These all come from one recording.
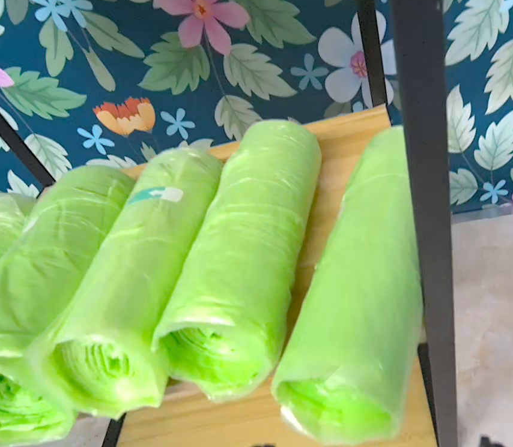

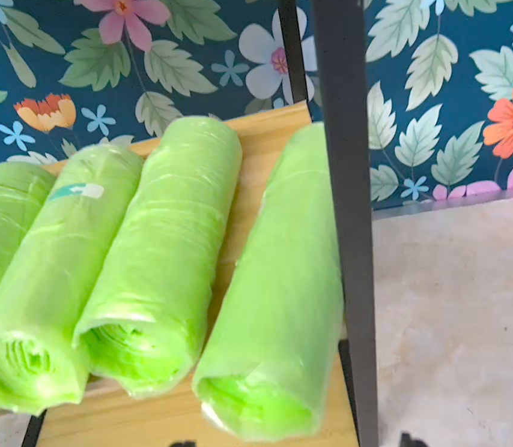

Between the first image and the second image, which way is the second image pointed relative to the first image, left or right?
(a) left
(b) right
(b)

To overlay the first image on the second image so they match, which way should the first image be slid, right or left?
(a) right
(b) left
(b)

